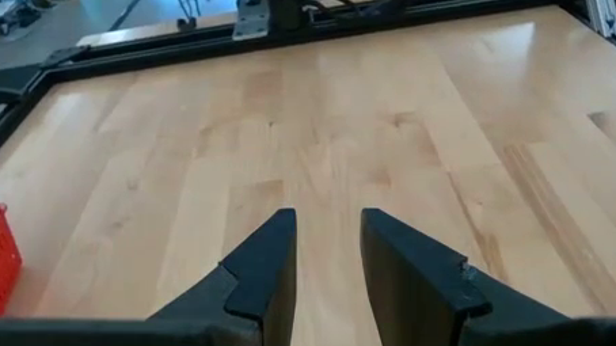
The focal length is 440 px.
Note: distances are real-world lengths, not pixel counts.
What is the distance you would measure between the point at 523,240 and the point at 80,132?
477mm

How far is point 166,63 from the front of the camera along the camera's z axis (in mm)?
621

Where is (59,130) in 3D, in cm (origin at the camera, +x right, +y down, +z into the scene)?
(-30.6, -5.2, 52.3)

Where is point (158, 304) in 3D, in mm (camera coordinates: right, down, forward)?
(-107, 94, 311)

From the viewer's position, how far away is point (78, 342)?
3.4 centimetres

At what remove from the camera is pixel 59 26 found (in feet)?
11.54

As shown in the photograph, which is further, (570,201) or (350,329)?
(570,201)

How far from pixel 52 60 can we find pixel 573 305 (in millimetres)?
712

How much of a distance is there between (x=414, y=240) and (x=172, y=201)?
13.39 inches

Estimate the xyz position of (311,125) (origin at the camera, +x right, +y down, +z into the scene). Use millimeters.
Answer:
(3, -49, 455)

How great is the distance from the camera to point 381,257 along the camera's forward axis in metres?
0.09

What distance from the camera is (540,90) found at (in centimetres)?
44.7

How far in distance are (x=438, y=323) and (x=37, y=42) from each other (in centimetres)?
402.3

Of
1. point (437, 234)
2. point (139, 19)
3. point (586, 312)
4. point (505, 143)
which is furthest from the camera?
point (139, 19)

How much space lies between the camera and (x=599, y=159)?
0.36m

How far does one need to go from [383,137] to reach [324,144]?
56mm

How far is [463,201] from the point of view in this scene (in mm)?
347

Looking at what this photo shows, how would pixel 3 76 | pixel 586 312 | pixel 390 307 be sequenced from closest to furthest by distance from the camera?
pixel 390 307 → pixel 586 312 → pixel 3 76

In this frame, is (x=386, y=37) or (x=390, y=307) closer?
(x=390, y=307)

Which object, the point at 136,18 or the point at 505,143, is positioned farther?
the point at 136,18

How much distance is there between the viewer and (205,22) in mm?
717

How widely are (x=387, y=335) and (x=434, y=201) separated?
0.902 ft

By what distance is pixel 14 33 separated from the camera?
3.57m
